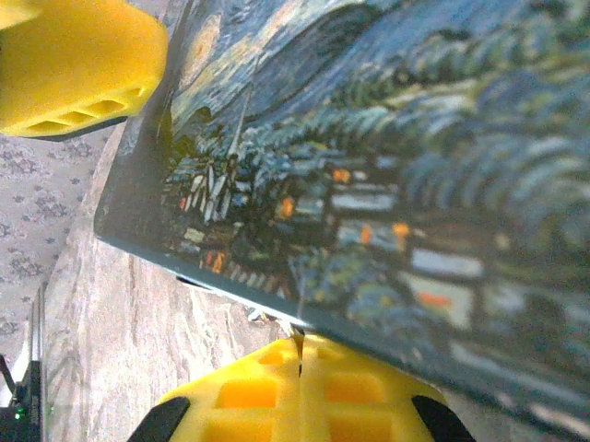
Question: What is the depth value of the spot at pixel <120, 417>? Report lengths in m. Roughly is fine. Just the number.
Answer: 0.24

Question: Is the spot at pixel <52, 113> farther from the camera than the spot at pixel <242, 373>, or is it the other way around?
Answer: spot at pixel <52, 113>

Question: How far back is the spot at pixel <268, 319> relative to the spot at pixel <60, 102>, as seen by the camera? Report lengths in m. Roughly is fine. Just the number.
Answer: 0.06

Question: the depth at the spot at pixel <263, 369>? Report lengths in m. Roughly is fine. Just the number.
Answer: 0.07

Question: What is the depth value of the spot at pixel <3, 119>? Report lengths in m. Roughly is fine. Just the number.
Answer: 0.11

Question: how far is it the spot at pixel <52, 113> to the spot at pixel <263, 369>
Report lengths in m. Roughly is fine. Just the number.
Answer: 0.10

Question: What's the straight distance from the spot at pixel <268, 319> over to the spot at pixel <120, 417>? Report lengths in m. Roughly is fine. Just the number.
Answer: 0.16

